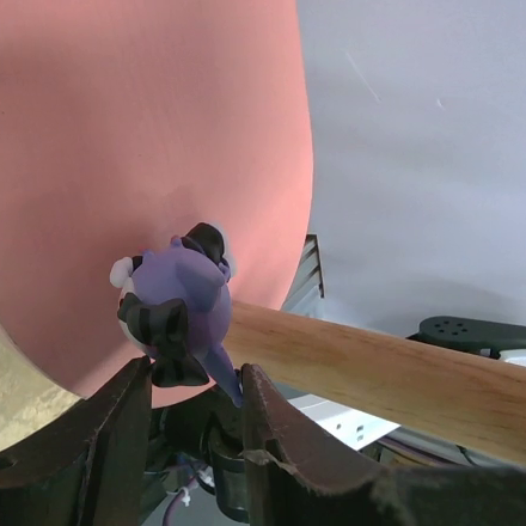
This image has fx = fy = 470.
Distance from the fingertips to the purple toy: three centimetres.
